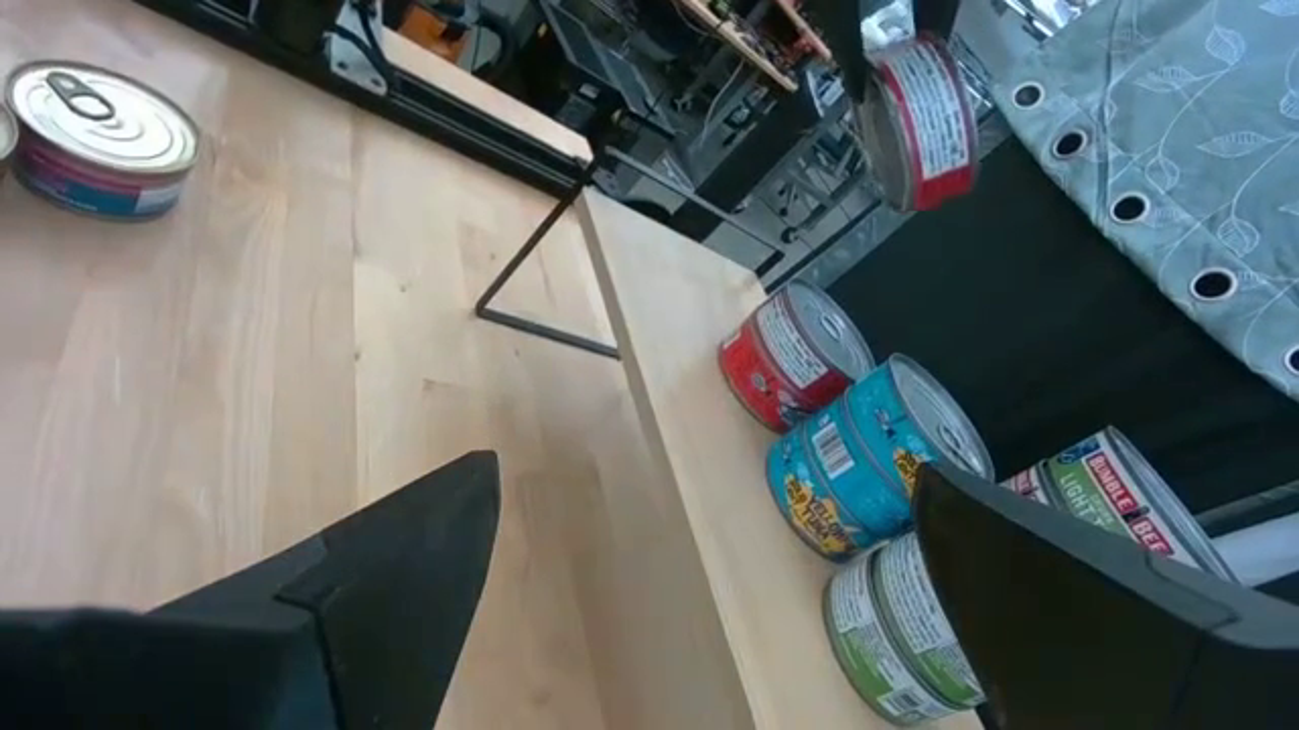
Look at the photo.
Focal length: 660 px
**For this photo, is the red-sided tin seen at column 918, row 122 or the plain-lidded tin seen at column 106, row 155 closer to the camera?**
red-sided tin

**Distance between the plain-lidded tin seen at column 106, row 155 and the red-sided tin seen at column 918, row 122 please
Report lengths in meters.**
0.42

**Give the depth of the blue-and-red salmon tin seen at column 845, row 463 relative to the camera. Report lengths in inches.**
14

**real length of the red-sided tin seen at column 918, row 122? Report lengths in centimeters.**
8

